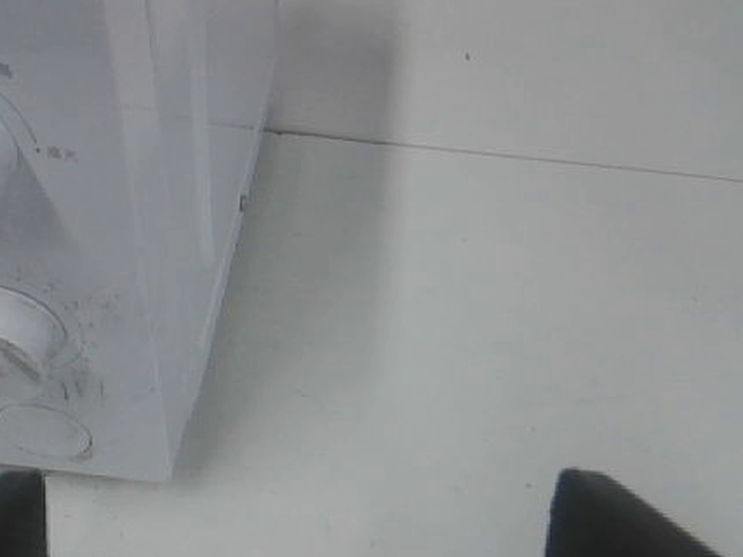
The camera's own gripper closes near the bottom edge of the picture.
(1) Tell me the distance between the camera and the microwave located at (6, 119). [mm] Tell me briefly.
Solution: It's about 218mm away.
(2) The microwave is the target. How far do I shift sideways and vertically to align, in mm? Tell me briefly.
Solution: 71mm to the left and 38mm up should do it.
